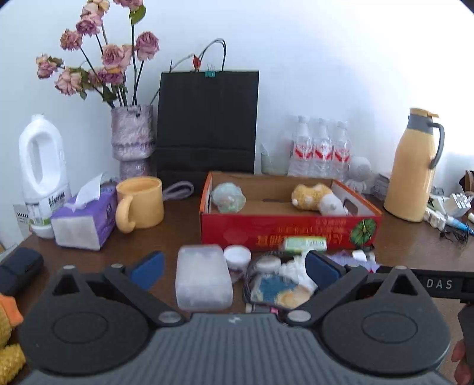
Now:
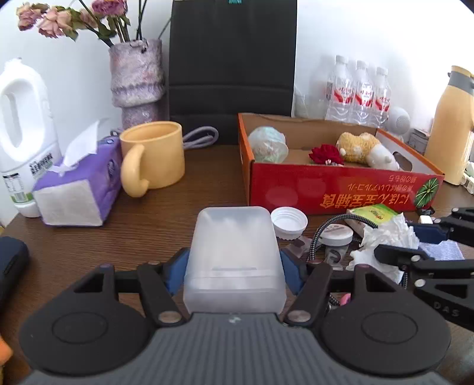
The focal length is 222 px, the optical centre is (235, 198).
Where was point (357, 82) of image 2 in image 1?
[317, 139]
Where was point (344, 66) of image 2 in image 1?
[305, 125]
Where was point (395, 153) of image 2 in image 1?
[345, 200]
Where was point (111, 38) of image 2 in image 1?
[113, 101]
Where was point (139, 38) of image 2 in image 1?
[135, 104]
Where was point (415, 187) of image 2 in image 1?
[347, 228]
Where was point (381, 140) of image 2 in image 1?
[334, 189]
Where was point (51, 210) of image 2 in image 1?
[63, 234]
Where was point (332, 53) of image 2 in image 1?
[296, 114]
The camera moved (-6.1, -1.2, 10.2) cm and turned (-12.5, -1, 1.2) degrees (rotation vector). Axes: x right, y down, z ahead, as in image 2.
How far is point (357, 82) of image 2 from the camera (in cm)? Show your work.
In image 1: (317, 139)
Lens distortion: too large to triangulate
Estimated depth ≈ 43.9 cm
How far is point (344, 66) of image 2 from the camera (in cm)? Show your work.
In image 1: (305, 125)
Lens distortion: too large to triangulate
Estimated depth ≈ 42.5 cm
